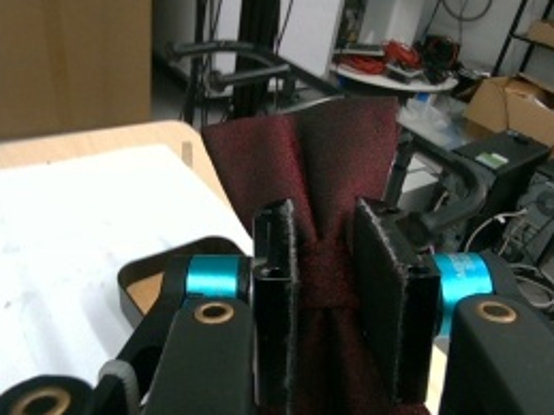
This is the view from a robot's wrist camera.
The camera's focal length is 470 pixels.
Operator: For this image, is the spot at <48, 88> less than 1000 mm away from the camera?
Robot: No
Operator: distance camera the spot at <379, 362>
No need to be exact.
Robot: 89 mm
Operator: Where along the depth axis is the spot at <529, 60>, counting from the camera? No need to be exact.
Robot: 2941 mm
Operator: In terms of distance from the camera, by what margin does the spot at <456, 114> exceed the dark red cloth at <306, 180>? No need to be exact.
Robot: 2565 mm
